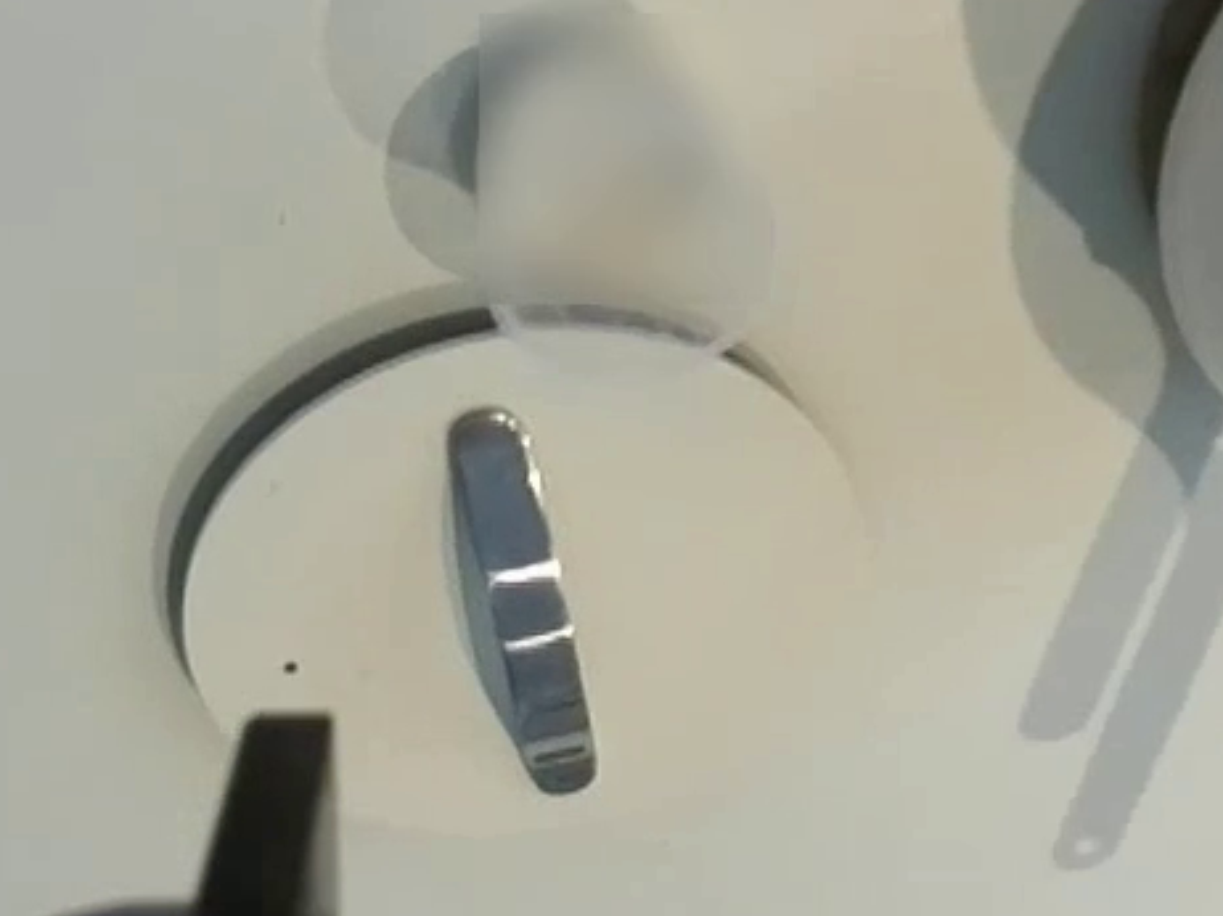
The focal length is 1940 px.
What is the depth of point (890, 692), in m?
0.657
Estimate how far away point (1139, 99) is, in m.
0.512
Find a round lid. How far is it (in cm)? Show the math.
Position in the image: (528, 559)
Endpoints: (178, 627), (868, 533)
Span in the image = √((868 − 178)² + (627 − 533)²) = 696 px
Physical span ≈ 20.7 cm
Depth = focal length × physical span ÷ span in the image = 1940 × 20.7 ÷ 696 = 57.7 cm
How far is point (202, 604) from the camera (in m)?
0.559
